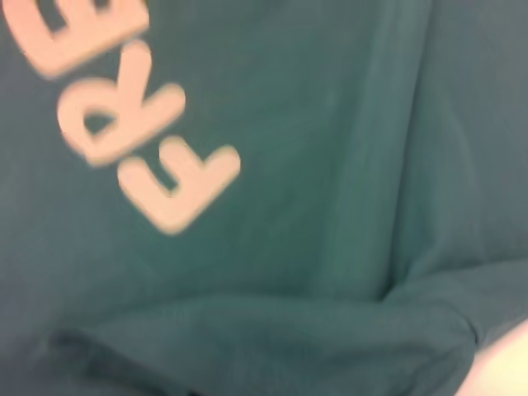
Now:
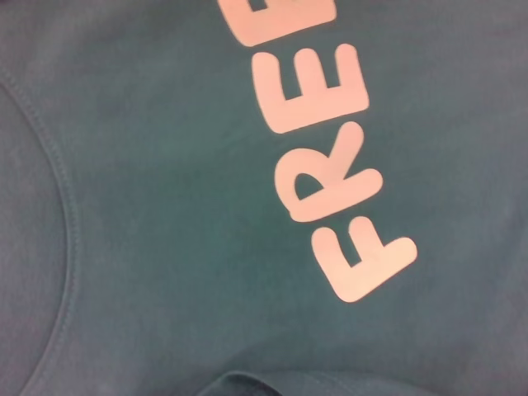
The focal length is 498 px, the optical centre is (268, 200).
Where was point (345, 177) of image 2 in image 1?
[142, 104]
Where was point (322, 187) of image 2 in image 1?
[117, 120]
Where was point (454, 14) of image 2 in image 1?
out of view
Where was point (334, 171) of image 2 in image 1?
[127, 101]
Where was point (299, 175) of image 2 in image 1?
[86, 114]
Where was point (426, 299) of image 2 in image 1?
[263, 201]
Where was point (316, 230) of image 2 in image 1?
[121, 162]
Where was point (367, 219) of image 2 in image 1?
[178, 137]
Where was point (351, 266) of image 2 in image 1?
[170, 188]
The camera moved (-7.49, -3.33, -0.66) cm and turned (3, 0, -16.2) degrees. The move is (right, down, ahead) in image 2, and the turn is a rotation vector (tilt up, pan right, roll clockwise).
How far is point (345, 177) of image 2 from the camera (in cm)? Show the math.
Match in image 1: (142, 104)
Lens distortion: small
Without the rotation = (142, 104) rotated by (-3, 0, 16.2) degrees = (171, 100)
Shift in x = 171 - 345 = -174 px
Pixels from centre = 171 - 268 = -97 px
Depth = (focal length * move right - pixels from centre * move ahead) / shift = (498 * (-7.49) - (-97) * (-0.66)) / (-174) = (-3730.02 - 64.02) / (-174) = -3794.04 / (-174) = 21.8 cm
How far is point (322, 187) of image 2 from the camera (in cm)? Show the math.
Match in image 1: (117, 120)
Lens distortion: small
Without the rotation = (117, 120) rotated by (-3, 0, 16.2) degrees = (143, 108)
Shift in x = 143 - 322 = -179 px
Pixels from centre = 143 - 268 = -125 px
Depth = (focal length * move right - pixels from centre * move ahead) / shift = (498 * (-7.49) - (-125) * (-0.66)) / (-179) = (-3730.02 - 82.5) / (-179) = -3812.52 / (-179) = 21.3 cm
